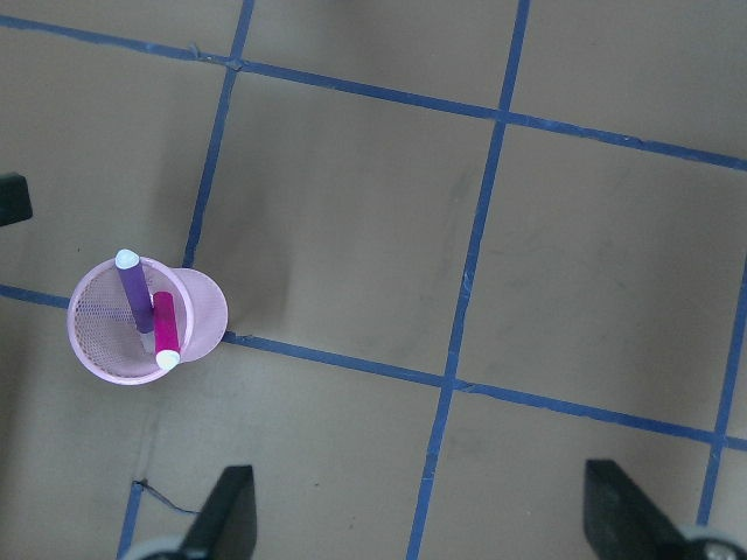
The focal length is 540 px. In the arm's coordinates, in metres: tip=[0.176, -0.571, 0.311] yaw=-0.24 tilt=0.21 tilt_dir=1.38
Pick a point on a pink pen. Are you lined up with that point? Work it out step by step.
Pink pen: pixel (165, 320)
Spot straight below the gripper: (396, 380)
Offset right in the picture ≈ -0.167 m
Offset up in the picture ≈ 0.055 m
Picture right, in the arm's axes = (cos(yaw), sin(yaw)) = (cos(-0.24), sin(-0.24)) = (0.971, -0.238)
Picture up, in the arm's axes = (-sin(yaw), cos(yaw)) = (0.238, 0.971)
Move = offset right × picture right + offset up × picture up = -0.167 × (0.971, -0.238) + 0.055 × (0.238, 0.971) = (-0.149, 0.093) m
Target = tip + move = (0.176, -0.571) + (-0.149, 0.093) = (0.027, -0.478) m
Distance to move = √((-0.149)² + 0.093²) = 0.176 m
Lined up (within 0.02 m)? 0.176 ≥ 0.02, so no
